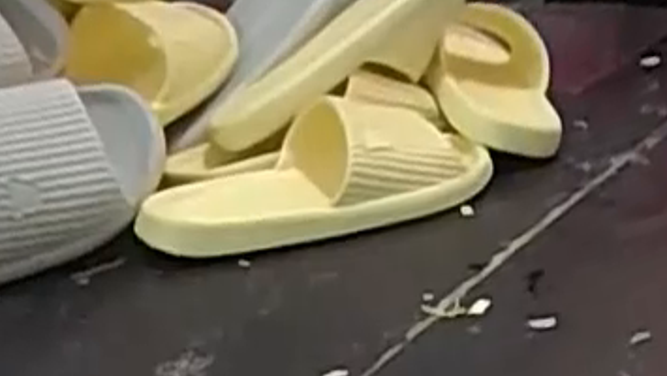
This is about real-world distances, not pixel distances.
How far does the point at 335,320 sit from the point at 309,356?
0.04m

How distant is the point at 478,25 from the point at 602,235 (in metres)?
0.35

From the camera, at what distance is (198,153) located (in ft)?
2.89

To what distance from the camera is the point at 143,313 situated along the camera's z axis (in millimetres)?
674

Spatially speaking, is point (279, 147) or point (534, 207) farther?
point (279, 147)

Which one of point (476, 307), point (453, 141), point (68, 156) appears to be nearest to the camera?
point (476, 307)

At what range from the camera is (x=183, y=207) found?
2.467 ft

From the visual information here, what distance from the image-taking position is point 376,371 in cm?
57.3

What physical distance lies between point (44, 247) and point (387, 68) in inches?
11.67

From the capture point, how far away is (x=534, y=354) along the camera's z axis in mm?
572

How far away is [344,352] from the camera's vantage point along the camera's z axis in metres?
0.58

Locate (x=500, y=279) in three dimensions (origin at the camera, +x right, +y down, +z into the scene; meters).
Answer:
(0.094, 0.051, 0.656)

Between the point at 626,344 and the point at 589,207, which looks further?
the point at 589,207

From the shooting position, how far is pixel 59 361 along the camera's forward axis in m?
0.60

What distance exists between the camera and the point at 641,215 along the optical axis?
2.394 feet

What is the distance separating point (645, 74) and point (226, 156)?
0.41 m

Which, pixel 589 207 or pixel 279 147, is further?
pixel 279 147

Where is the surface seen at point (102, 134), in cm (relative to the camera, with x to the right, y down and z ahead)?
(-15.0, -3.5, 75.0)

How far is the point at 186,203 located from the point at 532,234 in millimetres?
223

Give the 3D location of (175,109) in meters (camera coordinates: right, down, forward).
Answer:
(-0.123, -0.061, 0.903)

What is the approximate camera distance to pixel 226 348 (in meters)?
0.60

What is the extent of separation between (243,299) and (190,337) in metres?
0.07

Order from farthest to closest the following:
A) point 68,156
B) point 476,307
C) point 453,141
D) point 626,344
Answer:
point 453,141, point 68,156, point 476,307, point 626,344
